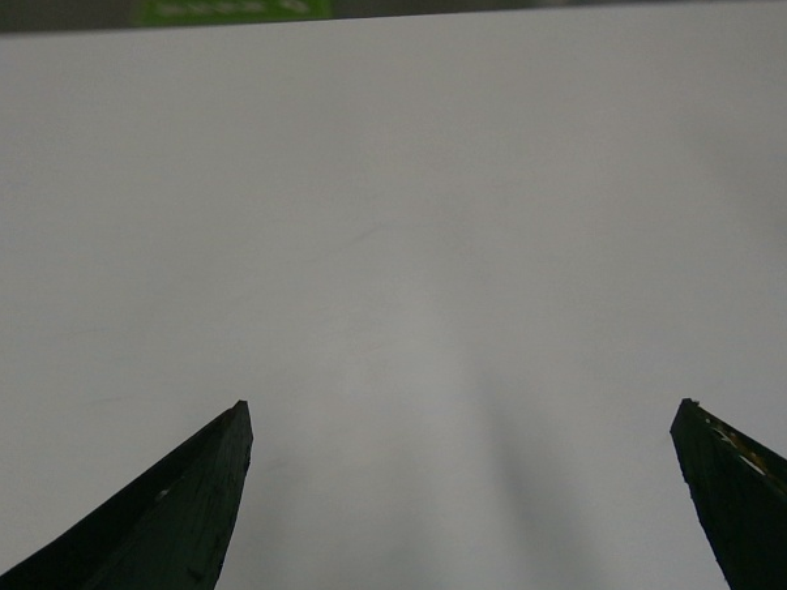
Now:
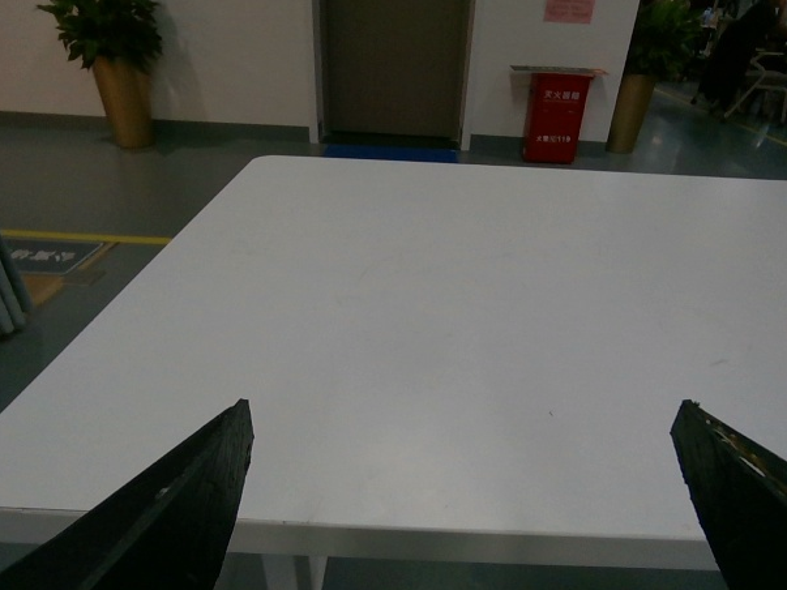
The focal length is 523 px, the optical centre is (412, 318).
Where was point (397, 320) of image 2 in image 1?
[339, 411]
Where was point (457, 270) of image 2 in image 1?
[408, 272]
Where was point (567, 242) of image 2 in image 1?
[551, 160]
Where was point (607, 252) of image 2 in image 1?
[611, 166]
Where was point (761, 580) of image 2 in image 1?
on the gripper
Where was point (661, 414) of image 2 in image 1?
hidden
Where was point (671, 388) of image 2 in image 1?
hidden
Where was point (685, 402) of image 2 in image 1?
on the gripper
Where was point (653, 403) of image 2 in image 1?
hidden
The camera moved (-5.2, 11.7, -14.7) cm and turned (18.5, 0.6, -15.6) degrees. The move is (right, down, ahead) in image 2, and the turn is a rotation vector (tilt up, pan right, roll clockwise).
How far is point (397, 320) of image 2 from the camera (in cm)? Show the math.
Same point in image 1: (339, 411)
Lens distortion: small
With the camera's turn undone = (339, 411) rotated by (-18.5, -0.6, 15.6) degrees = (275, 573)
Parallax in y = 573 - 320 = 253 px
Pixels from centre = 573 - 318 = 255 px
Depth = (focal length · move down - pixels from centre · move ahead) / parallax = (523 · 11.7 - 255 · (-14.7)) / 253 = (6119.1 - (-3748.5)) / 253 = 9867.6 / 253 = 39.0 cm
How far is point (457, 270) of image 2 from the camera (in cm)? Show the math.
Same point in image 1: (408, 272)
Lens distortion: small
With the camera's turn undone = (408, 272) rotated by (-18.5, -0.6, 15.6) degrees = (392, 441)
Parallax in y = 441 - 270 = 171 px
Pixels from centre = 441 - 318 = 123 px
Depth = (focal length · move down - pixels from centre · move ahead) / parallax = (523 · 11.7 - 123 · (-14.7)) / 171 = (6119.1 - (-1808.1)) / 171 = 7927.2 / 171 = 46.4 cm
